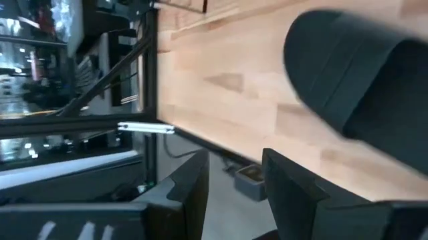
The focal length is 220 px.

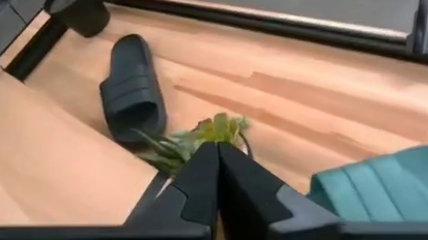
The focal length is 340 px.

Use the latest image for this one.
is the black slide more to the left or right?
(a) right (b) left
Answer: (b)
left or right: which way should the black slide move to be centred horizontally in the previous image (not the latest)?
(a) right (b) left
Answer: (b)
